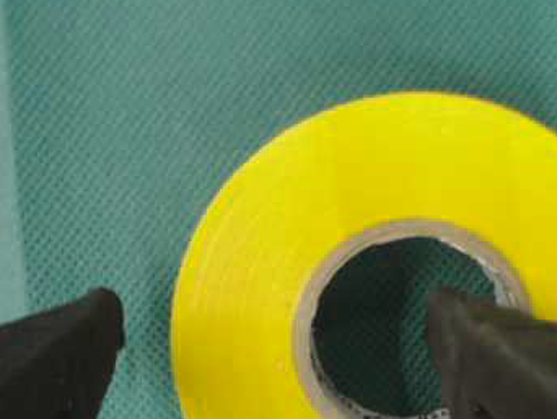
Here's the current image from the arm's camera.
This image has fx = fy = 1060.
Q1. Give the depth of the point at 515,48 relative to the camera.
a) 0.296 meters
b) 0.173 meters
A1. b

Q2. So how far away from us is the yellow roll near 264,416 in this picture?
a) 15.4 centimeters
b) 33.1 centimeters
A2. a

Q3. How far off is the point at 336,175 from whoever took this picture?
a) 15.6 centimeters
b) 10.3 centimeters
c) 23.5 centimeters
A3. a

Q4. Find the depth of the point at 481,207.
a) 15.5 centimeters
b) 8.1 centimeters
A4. a

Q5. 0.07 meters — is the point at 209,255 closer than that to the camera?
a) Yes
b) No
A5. b

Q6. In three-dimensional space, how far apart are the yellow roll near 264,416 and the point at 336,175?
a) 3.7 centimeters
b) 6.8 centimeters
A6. a

